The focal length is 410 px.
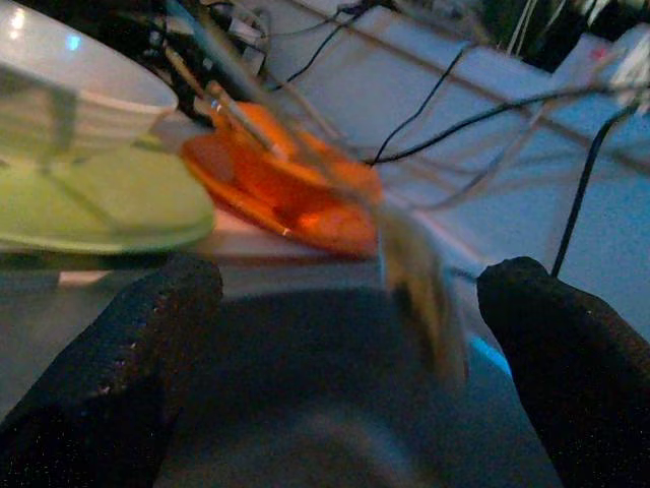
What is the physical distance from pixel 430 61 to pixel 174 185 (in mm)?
352

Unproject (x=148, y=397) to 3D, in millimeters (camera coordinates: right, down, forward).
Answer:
(-28, 25, 64)

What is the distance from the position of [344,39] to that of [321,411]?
1.610ft

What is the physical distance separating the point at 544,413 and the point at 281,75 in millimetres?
672

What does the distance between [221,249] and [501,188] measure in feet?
1.029

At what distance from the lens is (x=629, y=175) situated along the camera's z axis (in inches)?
14.28

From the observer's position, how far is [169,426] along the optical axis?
0.233 ft

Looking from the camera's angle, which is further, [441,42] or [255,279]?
[441,42]

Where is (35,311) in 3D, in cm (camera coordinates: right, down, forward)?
(-11.4, 2.8, 16.0)

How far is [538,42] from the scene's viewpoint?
1.563ft

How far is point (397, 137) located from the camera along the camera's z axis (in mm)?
514

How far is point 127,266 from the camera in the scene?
207 millimetres

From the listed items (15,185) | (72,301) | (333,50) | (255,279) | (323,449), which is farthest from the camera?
(333,50)

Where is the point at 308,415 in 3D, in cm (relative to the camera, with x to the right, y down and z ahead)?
(-1.5, 16.4, 38.0)

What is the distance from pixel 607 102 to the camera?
372 mm

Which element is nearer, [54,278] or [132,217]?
[54,278]

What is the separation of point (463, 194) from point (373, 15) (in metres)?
0.278

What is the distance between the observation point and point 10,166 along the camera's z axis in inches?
8.47

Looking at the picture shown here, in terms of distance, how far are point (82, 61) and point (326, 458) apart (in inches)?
15.11

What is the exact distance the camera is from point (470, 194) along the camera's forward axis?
0.462m

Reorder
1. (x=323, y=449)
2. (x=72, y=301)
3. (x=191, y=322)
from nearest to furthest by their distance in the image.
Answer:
(x=191, y=322) < (x=72, y=301) < (x=323, y=449)

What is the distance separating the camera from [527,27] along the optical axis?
0.483 metres

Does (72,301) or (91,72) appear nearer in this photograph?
(72,301)
